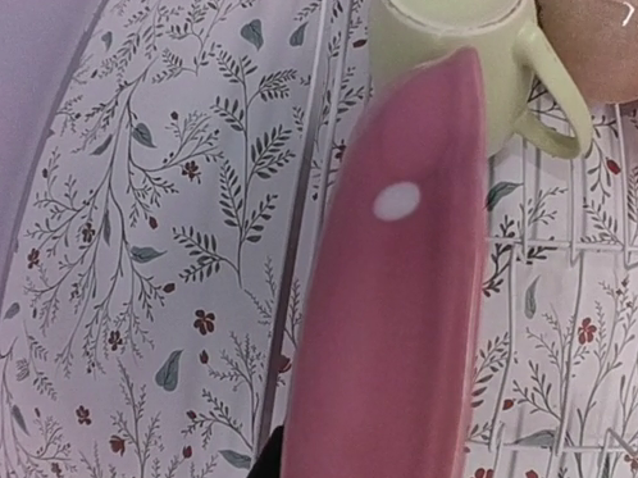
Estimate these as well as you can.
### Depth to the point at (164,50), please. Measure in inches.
The camera is 13.2 in from the point at (164,50).

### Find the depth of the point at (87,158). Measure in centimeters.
33.6 cm.

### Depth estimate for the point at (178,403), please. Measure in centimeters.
Maybe 27.4 cm.

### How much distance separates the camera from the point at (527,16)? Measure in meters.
Its depth is about 0.130 m.

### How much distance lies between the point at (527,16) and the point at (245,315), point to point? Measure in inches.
Close to 8.9 in.

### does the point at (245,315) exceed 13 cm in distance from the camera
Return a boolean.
True

